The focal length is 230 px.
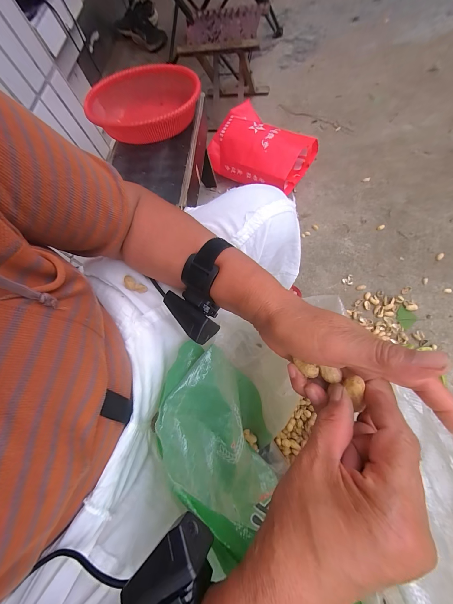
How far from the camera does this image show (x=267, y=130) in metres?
0.840

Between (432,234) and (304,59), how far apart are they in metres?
1.308

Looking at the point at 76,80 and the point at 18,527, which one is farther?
the point at 76,80

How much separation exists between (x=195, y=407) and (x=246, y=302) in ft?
0.587

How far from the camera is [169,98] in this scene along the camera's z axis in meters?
0.708

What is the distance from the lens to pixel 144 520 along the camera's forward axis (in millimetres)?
249

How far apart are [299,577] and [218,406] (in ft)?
0.645

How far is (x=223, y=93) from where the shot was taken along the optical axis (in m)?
1.258

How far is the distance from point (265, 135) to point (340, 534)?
0.989 metres

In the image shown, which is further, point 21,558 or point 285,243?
point 285,243

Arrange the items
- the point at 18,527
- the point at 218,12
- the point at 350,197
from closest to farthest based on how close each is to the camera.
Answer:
1. the point at 18,527
2. the point at 350,197
3. the point at 218,12

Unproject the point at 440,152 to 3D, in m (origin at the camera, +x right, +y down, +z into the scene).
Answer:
(0.861, -0.597, 0.959)

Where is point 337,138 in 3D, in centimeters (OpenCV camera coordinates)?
(48.5, -71.1, 105.0)

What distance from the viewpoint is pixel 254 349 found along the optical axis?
1.213ft

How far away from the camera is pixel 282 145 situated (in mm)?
816

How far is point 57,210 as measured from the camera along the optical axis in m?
0.200

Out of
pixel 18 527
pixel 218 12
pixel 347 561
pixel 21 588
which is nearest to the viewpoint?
pixel 347 561

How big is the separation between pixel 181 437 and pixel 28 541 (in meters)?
0.142

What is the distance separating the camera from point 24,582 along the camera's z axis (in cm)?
20.8

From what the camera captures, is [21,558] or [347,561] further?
[21,558]

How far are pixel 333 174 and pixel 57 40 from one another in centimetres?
105.5

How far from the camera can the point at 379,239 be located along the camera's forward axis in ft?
2.656

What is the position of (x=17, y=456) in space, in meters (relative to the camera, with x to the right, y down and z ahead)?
(-0.138, 0.103, 0.153)
